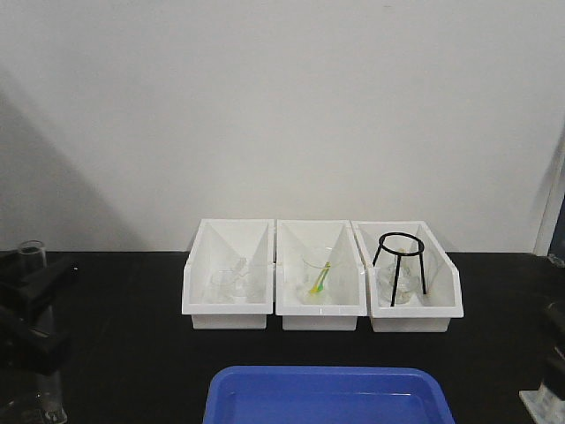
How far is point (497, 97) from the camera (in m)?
0.875
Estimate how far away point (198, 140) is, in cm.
90.7
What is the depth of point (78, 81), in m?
0.864
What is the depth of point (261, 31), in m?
0.823
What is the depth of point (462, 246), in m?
1.020
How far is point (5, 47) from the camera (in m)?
0.827
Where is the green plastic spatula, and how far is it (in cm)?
(320, 285), 83.7 cm
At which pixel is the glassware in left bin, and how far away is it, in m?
(228, 285), 0.863 m
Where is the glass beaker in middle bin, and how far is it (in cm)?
(318, 264), 92.7 cm
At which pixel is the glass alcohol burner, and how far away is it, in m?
(406, 291), 0.857 m
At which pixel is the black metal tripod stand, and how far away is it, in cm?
(381, 240), 90.6 cm
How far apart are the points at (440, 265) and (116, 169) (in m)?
0.692
